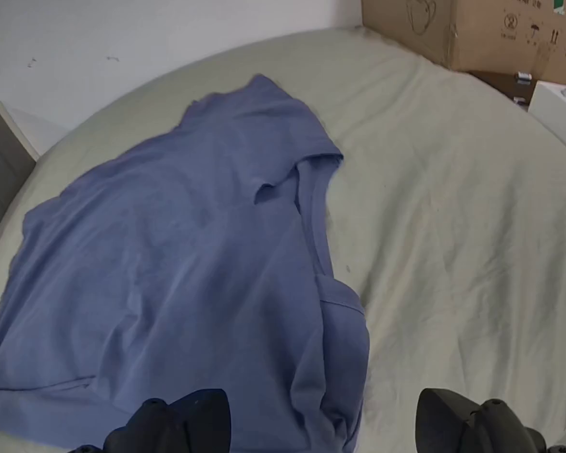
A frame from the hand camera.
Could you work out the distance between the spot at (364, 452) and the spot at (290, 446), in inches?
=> about 1.9 inches
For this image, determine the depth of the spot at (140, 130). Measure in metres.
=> about 0.541 metres
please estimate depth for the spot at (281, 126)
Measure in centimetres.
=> about 37.3 centimetres
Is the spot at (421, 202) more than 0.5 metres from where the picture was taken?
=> no
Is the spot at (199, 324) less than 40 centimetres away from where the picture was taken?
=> yes
